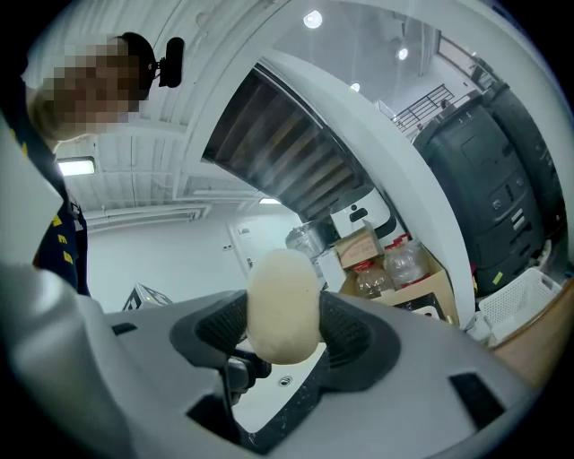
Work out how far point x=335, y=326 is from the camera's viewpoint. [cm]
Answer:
6.7 cm.
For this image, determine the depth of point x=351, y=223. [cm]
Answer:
113.5 cm.
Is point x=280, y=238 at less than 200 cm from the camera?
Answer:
No.
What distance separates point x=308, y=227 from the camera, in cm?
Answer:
162.1 cm.
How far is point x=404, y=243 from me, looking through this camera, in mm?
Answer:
696 mm.
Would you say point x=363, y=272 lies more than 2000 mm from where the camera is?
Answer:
No.
